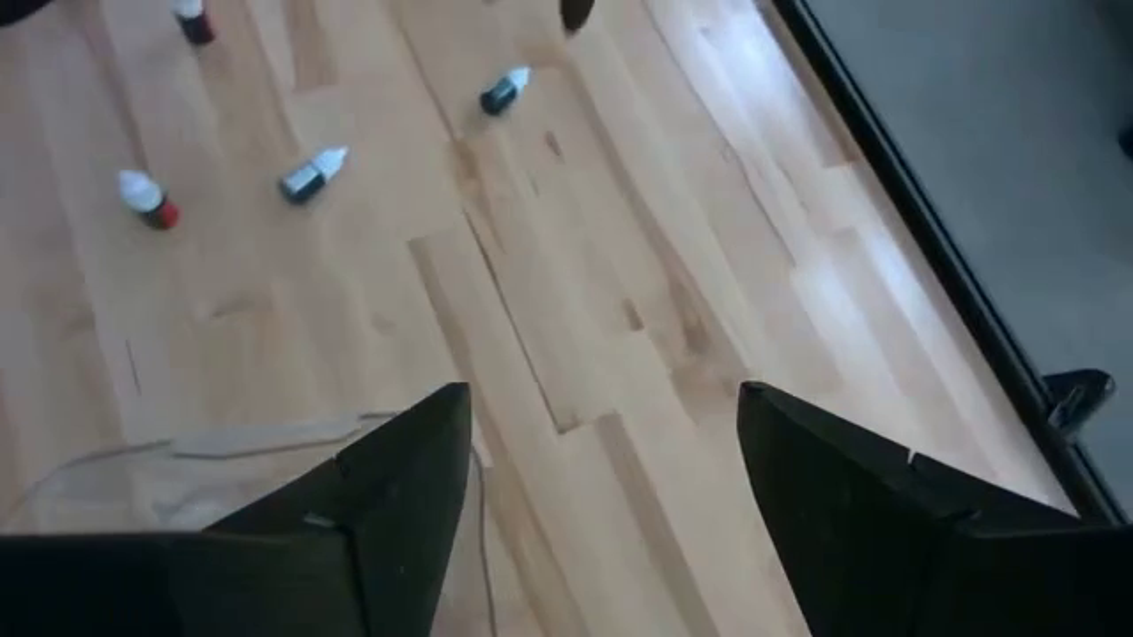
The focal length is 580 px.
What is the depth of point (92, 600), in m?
0.035
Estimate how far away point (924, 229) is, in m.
0.491
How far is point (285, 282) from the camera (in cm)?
35.3
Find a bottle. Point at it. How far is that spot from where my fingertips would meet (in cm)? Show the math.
Where the fingertips would meet: pixel (620, 413), depth ≈ 10.9 cm
Bottle: pixel (305, 183), depth ≈ 35.8 cm
Ahead = object depth - fingertip depth = 35.8 - 10.9 = 24.9 cm
Right of the fingertips ≈ -17.2 cm
Down from the fingertips ≈ -10.1 cm
Distance = √(ahead² + right² + down²) = √(24.9² + (-17.2)² + (-10.1)²) = 31.9 cm
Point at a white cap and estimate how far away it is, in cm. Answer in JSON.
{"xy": [138, 191], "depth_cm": 31.4}
